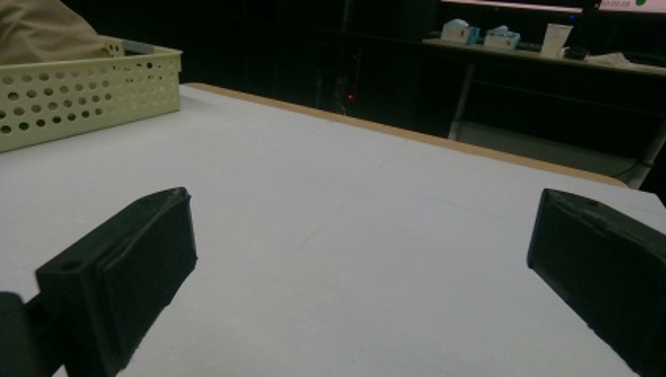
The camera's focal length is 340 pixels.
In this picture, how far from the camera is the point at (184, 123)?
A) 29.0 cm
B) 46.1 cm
B
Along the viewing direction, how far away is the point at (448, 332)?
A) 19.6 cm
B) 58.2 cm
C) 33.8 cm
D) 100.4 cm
A
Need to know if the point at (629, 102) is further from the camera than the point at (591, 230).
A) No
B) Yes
B
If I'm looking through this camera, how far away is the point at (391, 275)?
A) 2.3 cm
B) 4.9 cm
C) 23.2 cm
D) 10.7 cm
C
